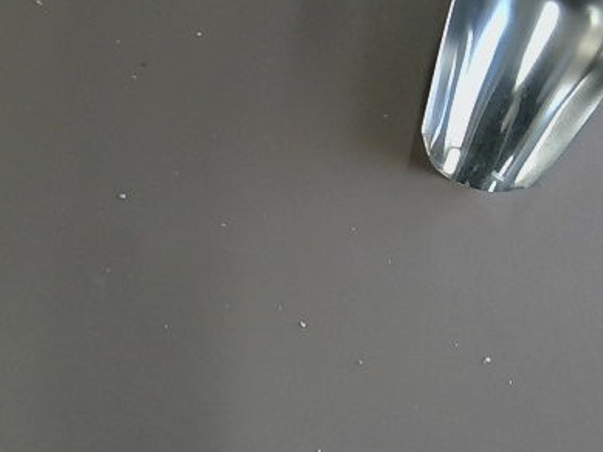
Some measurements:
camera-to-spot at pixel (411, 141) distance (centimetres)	38.7
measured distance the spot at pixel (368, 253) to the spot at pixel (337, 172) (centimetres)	4.7
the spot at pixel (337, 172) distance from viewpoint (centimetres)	38.7
